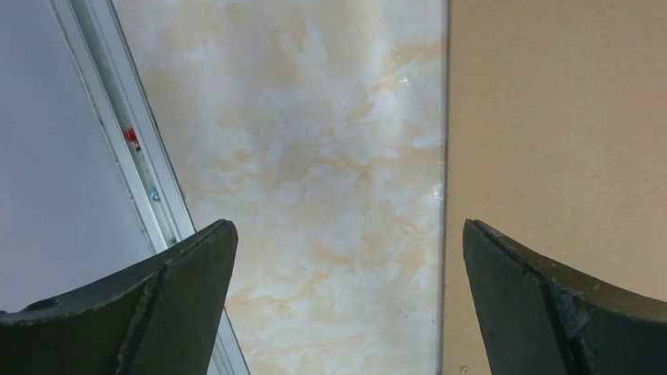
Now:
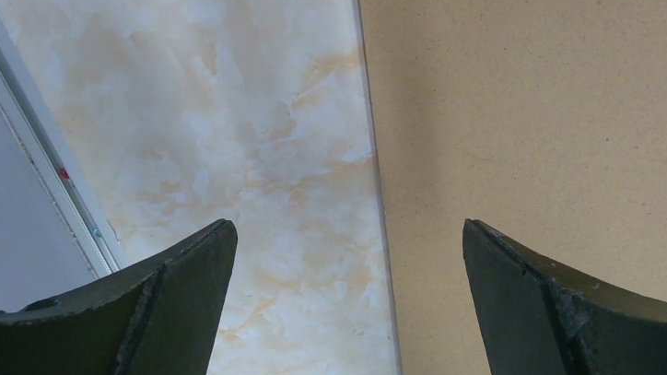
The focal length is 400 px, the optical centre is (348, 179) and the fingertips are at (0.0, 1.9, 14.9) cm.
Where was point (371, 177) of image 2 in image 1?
[438, 164]
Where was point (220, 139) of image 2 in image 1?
[298, 115]
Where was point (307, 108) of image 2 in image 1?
[385, 92]
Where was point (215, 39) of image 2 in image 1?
[306, 18]
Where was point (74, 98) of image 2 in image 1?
[163, 63]
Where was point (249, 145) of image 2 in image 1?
[325, 123]
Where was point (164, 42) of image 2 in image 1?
[257, 17]
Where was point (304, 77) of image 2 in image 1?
[387, 62]
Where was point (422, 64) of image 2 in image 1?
[502, 59]
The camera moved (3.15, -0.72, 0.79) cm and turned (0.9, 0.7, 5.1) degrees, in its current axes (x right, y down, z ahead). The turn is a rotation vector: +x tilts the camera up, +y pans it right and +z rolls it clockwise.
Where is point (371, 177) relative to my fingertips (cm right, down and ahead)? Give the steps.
Same point in image 1: (438, 164)
Lens distortion: small
With the camera's turn undone = (438, 164) rotated by (-0.9, -0.7, -5.1) degrees = (431, 163)
Shift in x = 431 - 371 = 60 px
Pixels from centre = 431 - 348 = 83 px
Depth = (focal length * move right - pixels from centre * move ahead) / shift = (400 * 3.15 - 83 * 0.79) / 60 = (1260 - 65.57) / 60 = 1194.43 / 60 = 19.9 cm
Right of the camera = (x - centre x) * depth / focal length = (371 - 348) * 19.9 / 400 = 1.1 cm
Down from the camera = (y - centre y) * depth / focal length = (177 - 179) * 19.9 / 400 = -0.1 cm
From the fingertips = (right, down, depth) - fingertips = (1.1, -0.1, 19.9) - (0.0, 1.9, 14.9) = (1.1, -2.0, 5.0) cm
Would the fingertips close on that exact spot? no
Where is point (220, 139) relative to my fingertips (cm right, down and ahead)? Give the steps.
Same point in image 1: (298, 115)
Lens distortion: small
With the camera's turn undone = (298, 115) rotated by (-0.9, -0.7, -5.1) degrees = (288, 126)
Shift in x = 288 - 220 = 68 px
Pixels from centre = 288 - 348 = -60 px
Depth = (focal length * move right - pixels from centre * move ahead) / shift = (400 * 3.15 - (-60) * 0.79) / 68 = (1260 - (-47.4)) / 68 = 1307.4 / 68 = 19.2 cm
Right of the camera = (x - centre x) * depth / focal length = (220 - 348) * 19.2 / 400 = -6.1 cm
Down from the camera = (y - centre y) * depth / focal length = (139 - 179) * 19.2 / 400 = -1.9 cm
From the fingertips = (right, down, depth) - fingertips = (-6.1, -1.9, 19.2) - (0.0, 1.9, 14.9) = (-6.1, -3.8, 4.3) cm
Would the fingertips close on that exact spot? no
